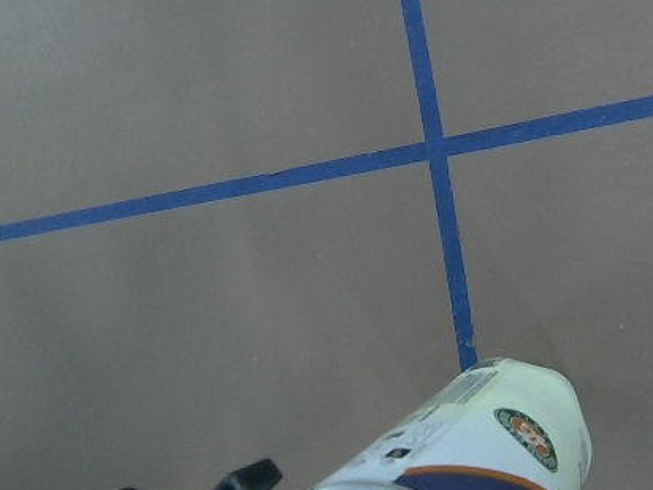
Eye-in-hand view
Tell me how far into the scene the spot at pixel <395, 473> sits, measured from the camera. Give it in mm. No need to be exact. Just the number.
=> 212
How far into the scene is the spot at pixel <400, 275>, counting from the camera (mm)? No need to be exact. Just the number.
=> 393
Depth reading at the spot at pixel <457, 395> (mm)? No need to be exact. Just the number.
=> 280
